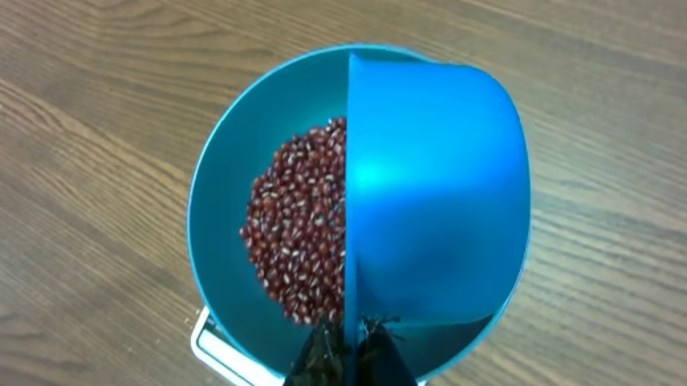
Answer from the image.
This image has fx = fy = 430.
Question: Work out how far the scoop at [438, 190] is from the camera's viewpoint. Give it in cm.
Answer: 10.0 cm

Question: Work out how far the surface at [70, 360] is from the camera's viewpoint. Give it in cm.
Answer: 34.0 cm

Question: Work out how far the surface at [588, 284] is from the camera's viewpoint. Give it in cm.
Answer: 26.5 cm

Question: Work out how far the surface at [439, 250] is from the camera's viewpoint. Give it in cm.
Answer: 10.2 cm

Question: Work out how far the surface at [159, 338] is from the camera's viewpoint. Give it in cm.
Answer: 32.6 cm

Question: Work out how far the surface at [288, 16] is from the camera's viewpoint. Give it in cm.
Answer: 34.7 cm

